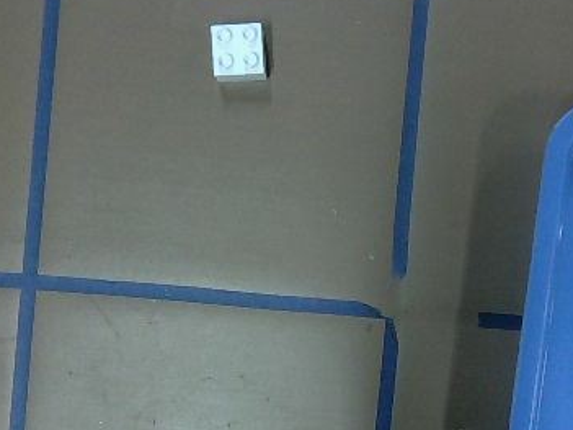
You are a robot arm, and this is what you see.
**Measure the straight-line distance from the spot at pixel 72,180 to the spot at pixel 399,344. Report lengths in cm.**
The distance is about 24.0 cm.

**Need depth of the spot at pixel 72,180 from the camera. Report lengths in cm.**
Depth: 51.3 cm.

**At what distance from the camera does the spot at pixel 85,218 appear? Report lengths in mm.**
Roughly 511 mm from the viewpoint.

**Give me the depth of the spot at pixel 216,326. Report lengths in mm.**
Roughly 501 mm.

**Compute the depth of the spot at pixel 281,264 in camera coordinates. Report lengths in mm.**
Roughly 500 mm.

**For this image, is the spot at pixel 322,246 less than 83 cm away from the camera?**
yep

